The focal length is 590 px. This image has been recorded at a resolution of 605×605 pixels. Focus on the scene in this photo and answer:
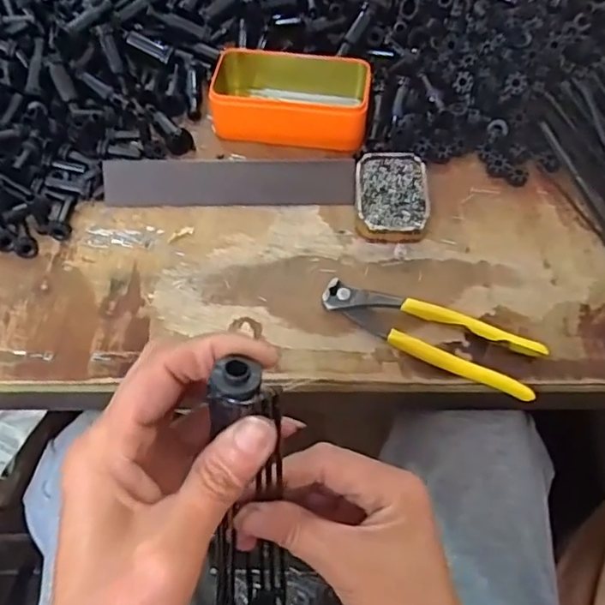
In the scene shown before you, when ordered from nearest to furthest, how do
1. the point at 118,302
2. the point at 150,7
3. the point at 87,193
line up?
1. the point at 118,302
2. the point at 87,193
3. the point at 150,7

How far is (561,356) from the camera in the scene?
0.436 metres

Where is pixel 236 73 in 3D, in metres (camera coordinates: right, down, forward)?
(-0.065, -0.224, 0.578)

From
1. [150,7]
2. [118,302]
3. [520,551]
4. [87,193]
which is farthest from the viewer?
[150,7]

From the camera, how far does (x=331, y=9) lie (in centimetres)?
59.4

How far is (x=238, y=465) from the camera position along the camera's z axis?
0.221 m

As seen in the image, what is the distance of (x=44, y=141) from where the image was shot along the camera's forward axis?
0.523 metres

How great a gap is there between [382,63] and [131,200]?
0.924 feet

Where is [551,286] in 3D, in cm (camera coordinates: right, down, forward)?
(19.9, -1.3, 47.2)

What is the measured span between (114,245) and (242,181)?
0.125 m

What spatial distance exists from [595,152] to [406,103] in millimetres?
174

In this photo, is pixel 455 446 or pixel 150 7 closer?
pixel 455 446

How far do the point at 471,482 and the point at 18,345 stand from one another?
0.353 meters

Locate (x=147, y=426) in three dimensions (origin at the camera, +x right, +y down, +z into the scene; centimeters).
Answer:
(-5.8, 4.6, 22.1)

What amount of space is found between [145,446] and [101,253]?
30.5 cm

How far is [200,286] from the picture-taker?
473mm

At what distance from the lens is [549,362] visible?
0.434 m

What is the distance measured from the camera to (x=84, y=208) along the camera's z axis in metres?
0.514

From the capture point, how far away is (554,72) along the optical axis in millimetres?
553

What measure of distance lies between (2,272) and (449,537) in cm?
40.5

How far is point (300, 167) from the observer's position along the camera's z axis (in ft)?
1.723

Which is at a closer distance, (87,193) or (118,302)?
(118,302)

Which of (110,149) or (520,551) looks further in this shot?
(110,149)
